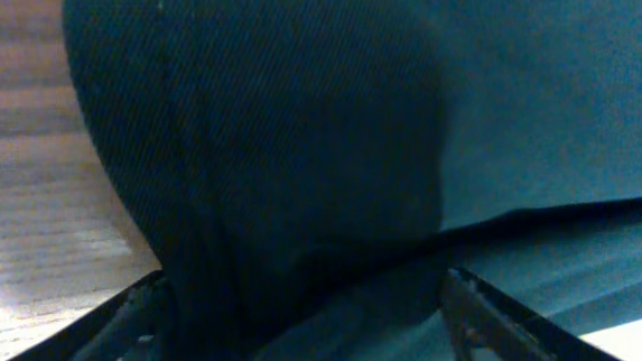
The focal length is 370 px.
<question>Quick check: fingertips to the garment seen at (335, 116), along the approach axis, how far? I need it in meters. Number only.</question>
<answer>0.017</answer>
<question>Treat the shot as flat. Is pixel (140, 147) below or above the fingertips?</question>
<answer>above</answer>
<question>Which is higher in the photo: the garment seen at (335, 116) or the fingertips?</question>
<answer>the garment seen at (335, 116)</answer>
